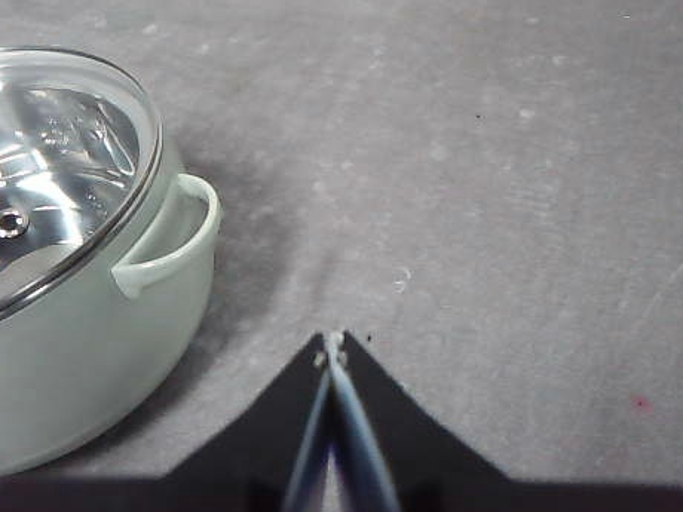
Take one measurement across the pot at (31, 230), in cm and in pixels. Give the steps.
True span ~ 25.3 cm
Opposite edges: (33, 49), (33, 465)
Span in the image = 465 - 49 = 416 px
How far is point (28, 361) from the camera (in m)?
0.317
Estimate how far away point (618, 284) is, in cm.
43.0
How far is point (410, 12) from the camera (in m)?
0.691
